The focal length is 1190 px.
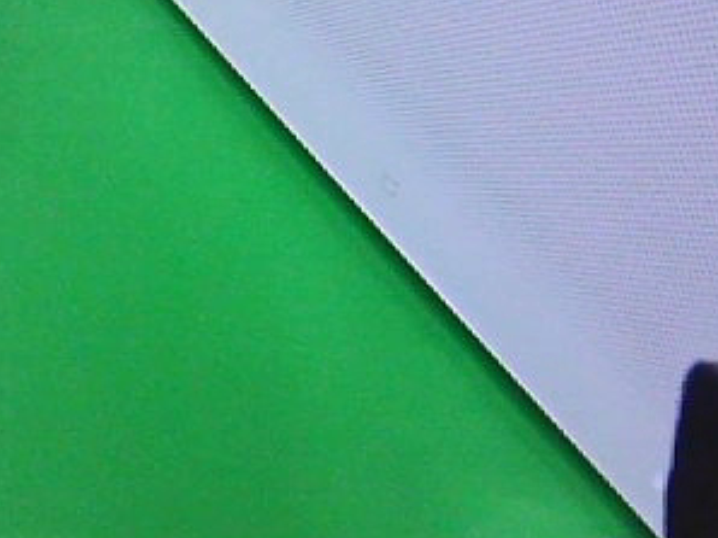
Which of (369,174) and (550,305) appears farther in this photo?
(369,174)

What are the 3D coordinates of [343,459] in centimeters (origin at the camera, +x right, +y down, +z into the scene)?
(-0.6, 6.5, 41.9)

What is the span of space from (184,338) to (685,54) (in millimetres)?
209

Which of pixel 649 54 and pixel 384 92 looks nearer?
pixel 649 54

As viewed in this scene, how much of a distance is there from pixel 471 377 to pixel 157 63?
19.4cm

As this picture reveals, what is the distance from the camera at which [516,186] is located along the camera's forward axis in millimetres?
390

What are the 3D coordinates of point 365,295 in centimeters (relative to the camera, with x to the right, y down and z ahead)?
(0.2, 1.0, 45.9)

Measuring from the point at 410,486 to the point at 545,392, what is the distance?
0.057 meters

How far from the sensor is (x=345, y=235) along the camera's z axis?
475mm

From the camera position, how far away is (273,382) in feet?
1.418

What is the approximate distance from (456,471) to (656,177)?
0.444 ft

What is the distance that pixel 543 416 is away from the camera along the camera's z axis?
0.441 meters

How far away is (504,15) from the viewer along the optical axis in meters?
0.356

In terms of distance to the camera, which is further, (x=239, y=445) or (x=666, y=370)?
(x=239, y=445)

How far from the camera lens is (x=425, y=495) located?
16.40 inches

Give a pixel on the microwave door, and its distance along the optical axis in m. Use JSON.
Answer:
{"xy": [574, 30], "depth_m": 0.337}

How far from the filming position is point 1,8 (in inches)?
20.54

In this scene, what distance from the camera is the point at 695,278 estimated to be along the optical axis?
346mm
